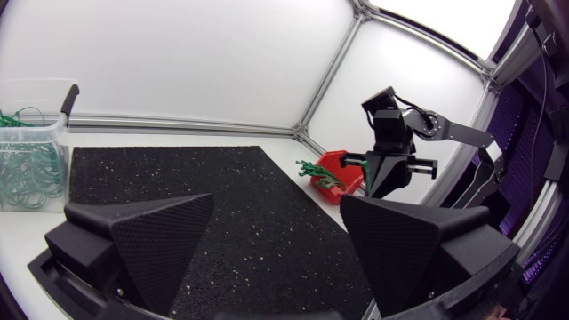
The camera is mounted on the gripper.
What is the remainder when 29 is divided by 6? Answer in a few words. The remainder is 5.
Could you estimate how far the red box seen at column 346, row 178 is from the camera, in cm? 77.7 centimetres
Please estimate how far pixel column 220, row 256 lies from the red box seen at column 346, row 178. Measure in cm. 61.6 centimetres
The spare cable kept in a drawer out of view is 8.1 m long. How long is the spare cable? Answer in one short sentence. The spare cable is 8.1 m long.
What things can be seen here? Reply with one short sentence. There is a black mat, a clear container, a red bin, green items, a robot arm, and black gripper fingers.
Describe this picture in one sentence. Two black gripper fingers reach over a speckled black mat in a white-walled enclosure, with a clear container of green items on the left and another robot arm near a red bin on the right.
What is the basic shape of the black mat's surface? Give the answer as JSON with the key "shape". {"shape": "rectangle"}
camera distance: pixel column 330, row 236 less than pixel column 272, row 178? Answer yes or no. yes
